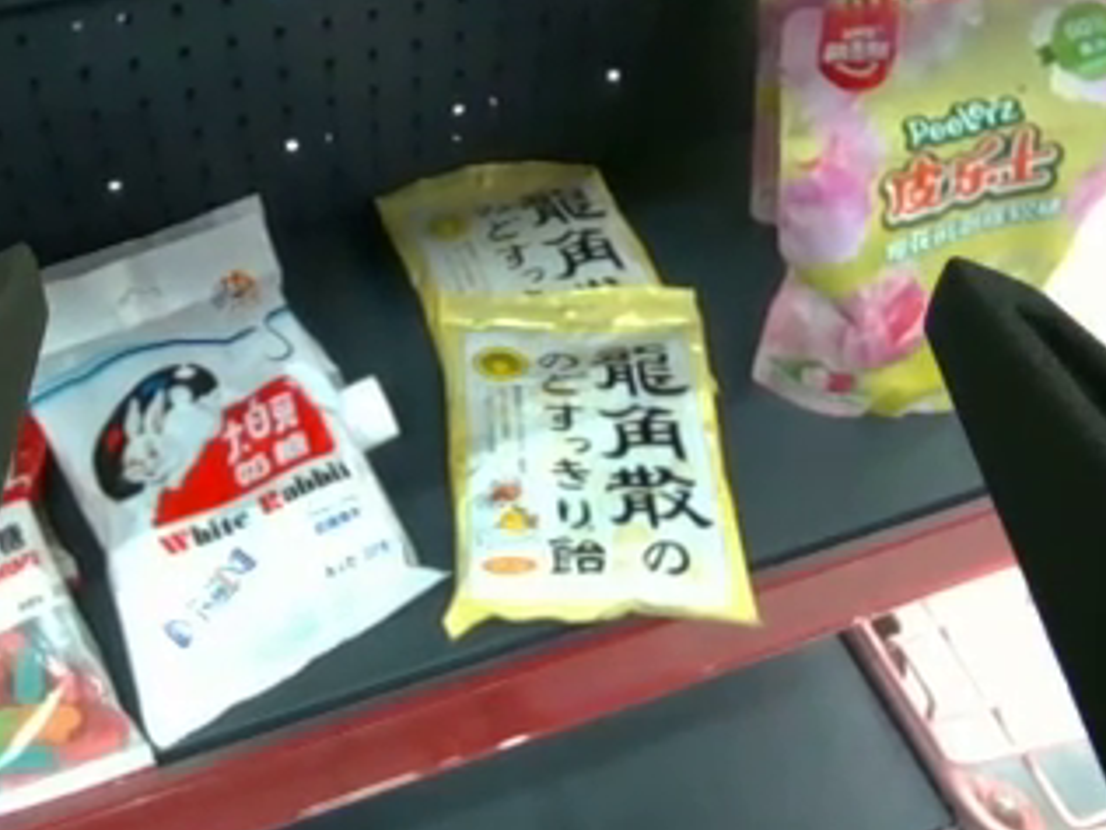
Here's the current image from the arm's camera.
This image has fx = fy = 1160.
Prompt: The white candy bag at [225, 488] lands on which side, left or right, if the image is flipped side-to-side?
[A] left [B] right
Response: B

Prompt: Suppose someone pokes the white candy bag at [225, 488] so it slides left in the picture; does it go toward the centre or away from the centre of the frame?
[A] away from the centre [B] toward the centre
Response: A

